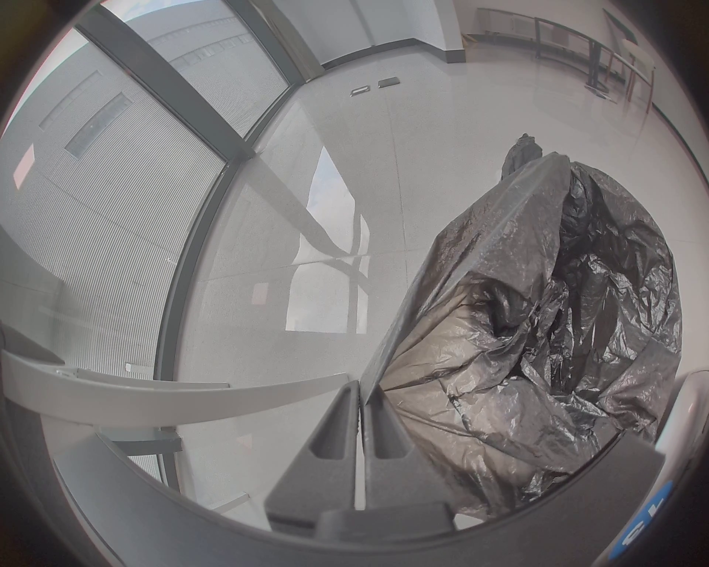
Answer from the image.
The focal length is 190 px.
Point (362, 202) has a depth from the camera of 47.3 cm.
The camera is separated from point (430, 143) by 46.7 cm.
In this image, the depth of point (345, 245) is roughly 44.5 cm.
